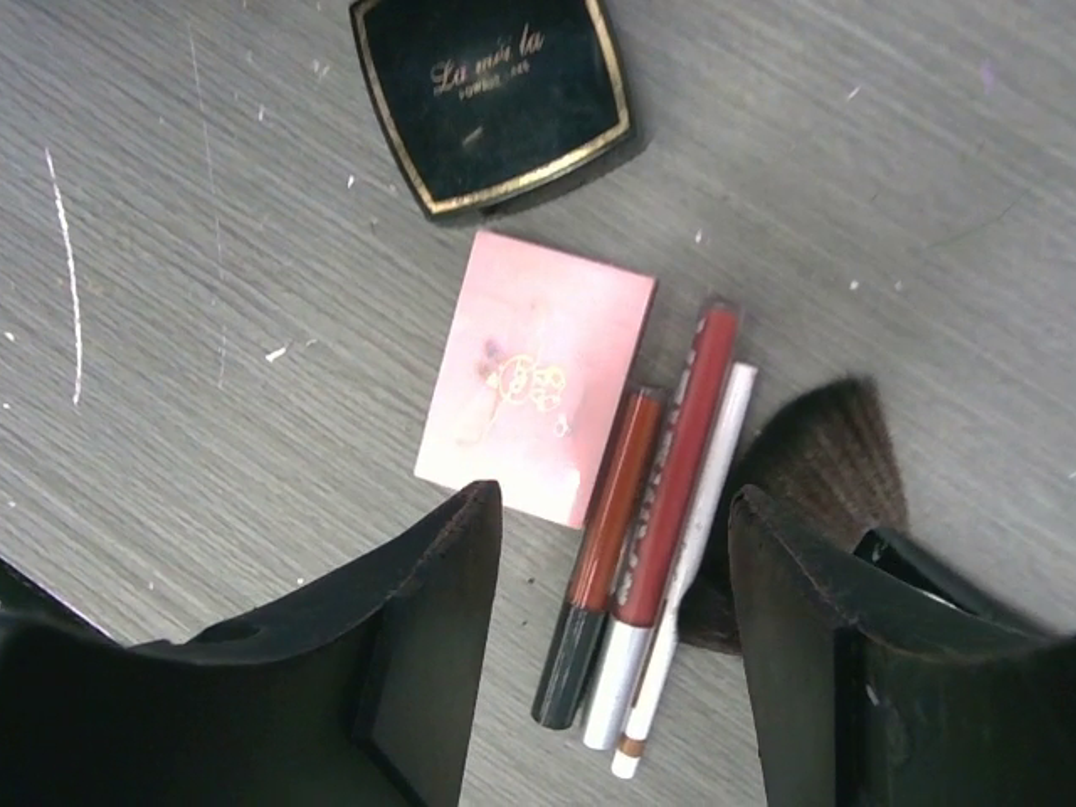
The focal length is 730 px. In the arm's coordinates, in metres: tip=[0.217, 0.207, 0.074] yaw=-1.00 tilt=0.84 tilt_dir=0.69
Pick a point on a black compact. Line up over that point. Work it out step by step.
Black compact: pixel (493, 74)
Going straight down, the gripper lands at: (639, 469)
Error right in the image ≈ -0.036 m
Error up in the image ≈ 0.104 m
Image right, in the arm's axes = (cos(yaw), sin(yaw)) = (cos(-1.00), sin(-1.00)) = (0.540, -0.841)
Image up, in the arm's axes = (-sin(yaw), cos(yaw)) = (0.841, 0.540)
Move = error right × image right + error up × image up = -0.036 × (0.540, -0.841) + 0.104 × (0.841, 0.540) = (0.068, 0.086) m
New position = tip + move = (0.217, 0.207) + (0.068, 0.086) = (0.285, 0.293) m
Length of the move = √(0.068² + 0.086²) = 0.110 m
Lined up before moving (within 0.02 m)? 0.110 ≥ 0.02, so no
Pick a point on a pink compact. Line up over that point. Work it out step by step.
Pink compact: pixel (552, 310)
Going straight down, the gripper lands at: (639, 469)
Error right in the image ≈ -0.024 m
Error up in the image ≈ 0.044 m
Image right, in the arm's axes = (cos(yaw), sin(yaw)) = (cos(-1.00), sin(-1.00)) = (0.540, -0.841)
Image up, in the arm's axes = (-sin(yaw), cos(yaw)) = (0.841, 0.540)
Move = error right × image right + error up × image up = -0.024 × (0.540, -0.841) + 0.044 × (0.841, 0.540) = (0.024, 0.044) m
New position = tip + move = (0.217, 0.207) + (0.024, 0.044) = (0.241, 0.251) m
Length of the move = √(0.024² + 0.044²) = 0.050 m
Lined up before moving (within 0.02 m)? 0.050 ≥ 0.02, so no
